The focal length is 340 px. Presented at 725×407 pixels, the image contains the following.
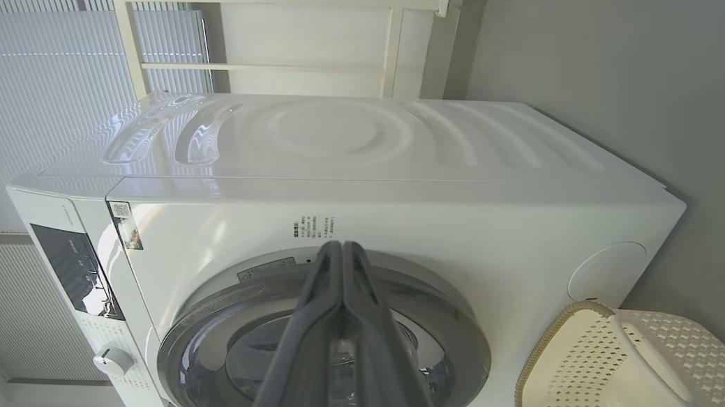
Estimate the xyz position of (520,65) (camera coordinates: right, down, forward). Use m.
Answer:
(0.333, -0.293, 0.731)

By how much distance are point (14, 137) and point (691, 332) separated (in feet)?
5.318

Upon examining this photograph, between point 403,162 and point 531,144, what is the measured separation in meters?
0.209

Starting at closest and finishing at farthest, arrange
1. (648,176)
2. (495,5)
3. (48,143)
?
(648,176) < (495,5) < (48,143)

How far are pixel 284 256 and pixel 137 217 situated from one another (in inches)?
6.35

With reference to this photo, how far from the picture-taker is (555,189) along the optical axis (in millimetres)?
404

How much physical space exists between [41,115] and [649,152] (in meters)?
1.474

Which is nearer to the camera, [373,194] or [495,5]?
[373,194]

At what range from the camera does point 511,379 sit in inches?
22.42

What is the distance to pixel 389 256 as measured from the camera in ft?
1.276

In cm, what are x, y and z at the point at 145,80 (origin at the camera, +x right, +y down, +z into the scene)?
(-60.7, -34.5, 87.7)

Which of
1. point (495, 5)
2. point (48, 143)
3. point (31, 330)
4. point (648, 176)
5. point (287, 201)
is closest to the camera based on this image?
point (287, 201)

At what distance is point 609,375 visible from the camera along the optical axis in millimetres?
522

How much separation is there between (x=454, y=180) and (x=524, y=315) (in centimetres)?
22.4

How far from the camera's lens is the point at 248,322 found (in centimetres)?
40.0

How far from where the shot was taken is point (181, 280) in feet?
1.276

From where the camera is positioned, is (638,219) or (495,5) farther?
(495,5)

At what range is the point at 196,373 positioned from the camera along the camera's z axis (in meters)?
0.433

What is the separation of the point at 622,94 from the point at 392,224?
0.416m

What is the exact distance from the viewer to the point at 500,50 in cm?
80.1

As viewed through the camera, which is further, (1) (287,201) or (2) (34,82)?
(2) (34,82)

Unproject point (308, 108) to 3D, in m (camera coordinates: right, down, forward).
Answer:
(-0.095, -0.168, 0.586)

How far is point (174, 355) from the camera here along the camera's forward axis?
39.1 cm
